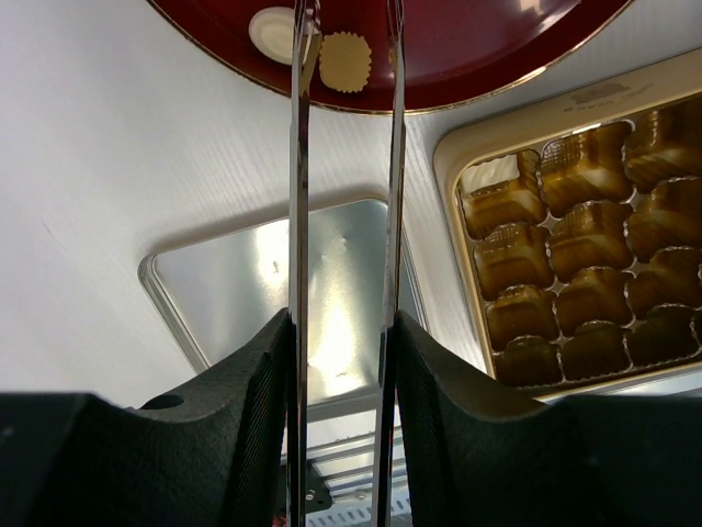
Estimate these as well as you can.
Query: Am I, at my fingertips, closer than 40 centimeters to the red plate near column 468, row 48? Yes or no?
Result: Yes.
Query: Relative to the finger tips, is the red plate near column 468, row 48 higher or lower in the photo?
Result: Higher.
